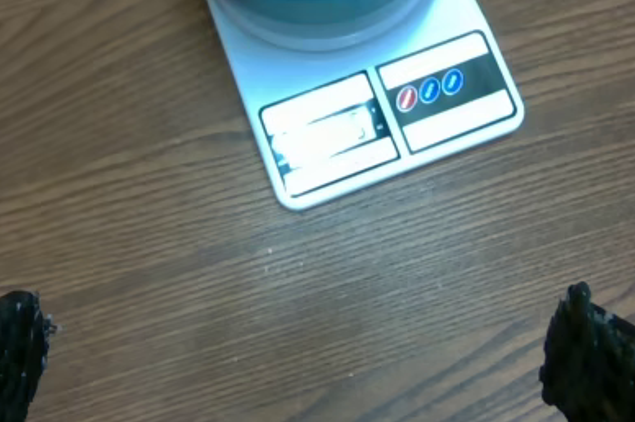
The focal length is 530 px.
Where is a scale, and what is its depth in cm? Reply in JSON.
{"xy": [373, 98], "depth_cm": 30.7}
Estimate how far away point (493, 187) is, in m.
0.309
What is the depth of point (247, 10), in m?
0.282
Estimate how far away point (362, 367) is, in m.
0.287
